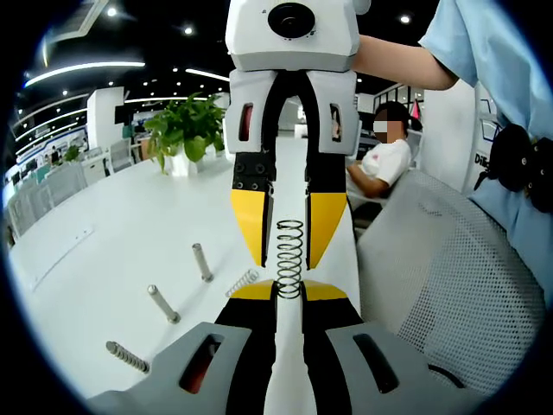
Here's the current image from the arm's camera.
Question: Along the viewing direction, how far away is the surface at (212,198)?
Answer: 0.448 meters

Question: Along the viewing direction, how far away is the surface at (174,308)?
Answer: 0.167 meters

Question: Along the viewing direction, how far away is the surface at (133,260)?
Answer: 0.221 meters

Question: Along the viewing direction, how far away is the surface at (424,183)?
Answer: 0.189 meters

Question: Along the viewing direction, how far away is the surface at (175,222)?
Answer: 0.336 meters

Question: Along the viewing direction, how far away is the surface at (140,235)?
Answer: 0.283 meters

